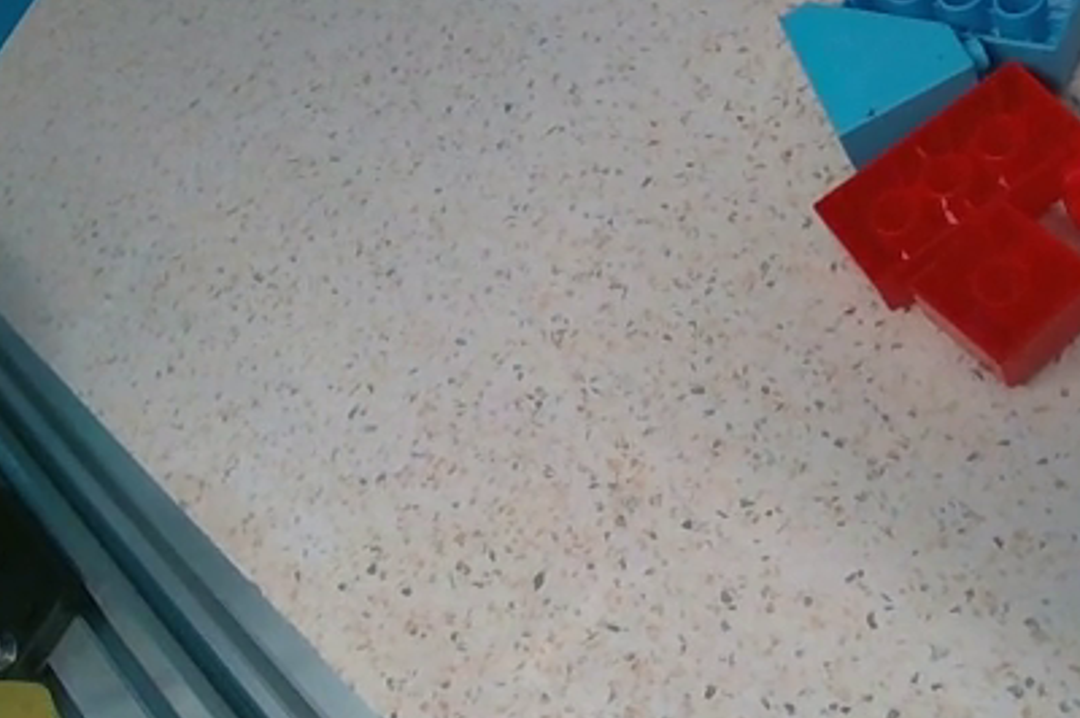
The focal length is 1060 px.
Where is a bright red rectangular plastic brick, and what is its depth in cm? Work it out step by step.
Location: (1000, 141)
Edge pixels: (856, 260), (1065, 107)
Span in the image = √((1065 - 856)² + (260 - 107)²) = 259 px
Real span ≈ 6.3 cm
Distance = focal length · real span / span in the image = 1060 · 6.3 / 259 = 25.8 cm
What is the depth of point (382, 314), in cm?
38.3
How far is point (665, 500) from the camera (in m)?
0.302
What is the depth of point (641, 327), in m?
0.327
